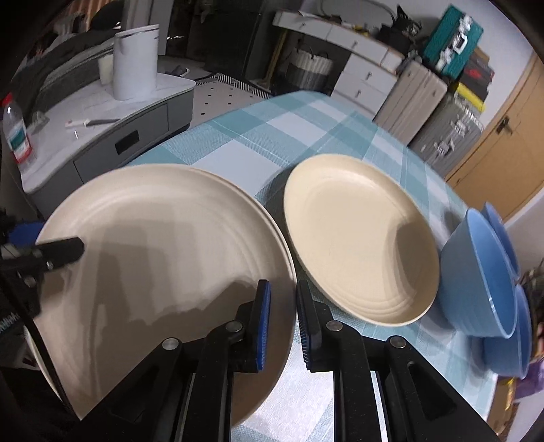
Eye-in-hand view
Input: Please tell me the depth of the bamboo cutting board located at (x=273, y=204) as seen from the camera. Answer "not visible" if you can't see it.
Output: not visible
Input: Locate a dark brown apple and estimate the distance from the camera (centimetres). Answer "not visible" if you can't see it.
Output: not visible
Input: Where in the image do you see a smaller cream plate, and how far from the camera (in centimetres)? Answer "not visible" if you can't see it.
Output: (x=360, y=238), 20.7 cm
